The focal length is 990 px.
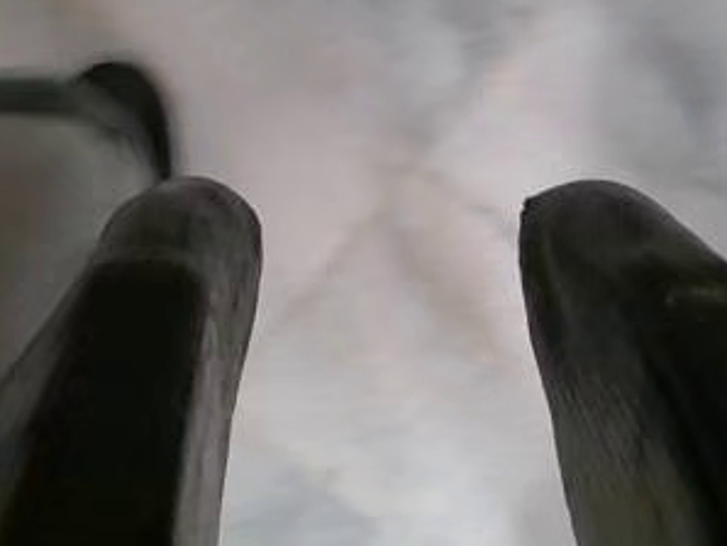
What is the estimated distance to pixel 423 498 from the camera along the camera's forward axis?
2.191ft

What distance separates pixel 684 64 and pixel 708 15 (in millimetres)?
34

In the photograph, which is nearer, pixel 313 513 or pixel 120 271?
pixel 120 271

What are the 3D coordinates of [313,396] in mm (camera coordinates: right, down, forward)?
(-33, 78, 647)

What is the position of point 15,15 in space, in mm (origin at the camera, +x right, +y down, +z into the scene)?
(-213, -156, 578)

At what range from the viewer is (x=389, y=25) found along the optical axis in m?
0.595

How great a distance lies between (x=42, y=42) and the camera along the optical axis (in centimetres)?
58.3

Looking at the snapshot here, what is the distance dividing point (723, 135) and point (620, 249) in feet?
1.937

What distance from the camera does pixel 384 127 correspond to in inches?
24.02

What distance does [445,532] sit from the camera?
0.675 metres

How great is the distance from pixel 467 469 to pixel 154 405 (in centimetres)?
62.1

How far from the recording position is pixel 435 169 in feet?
2.029

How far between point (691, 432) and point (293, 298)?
57.1cm

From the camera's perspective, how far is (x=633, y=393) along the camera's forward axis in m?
0.071

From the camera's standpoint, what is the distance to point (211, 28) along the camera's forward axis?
588mm

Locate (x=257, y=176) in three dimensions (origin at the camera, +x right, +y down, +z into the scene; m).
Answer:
(-0.067, -0.061, 0.612)

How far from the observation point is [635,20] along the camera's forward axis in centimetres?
60.4

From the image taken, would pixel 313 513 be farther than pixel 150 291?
Yes

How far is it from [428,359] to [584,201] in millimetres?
556

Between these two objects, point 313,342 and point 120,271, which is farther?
point 313,342

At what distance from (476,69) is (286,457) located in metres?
0.278
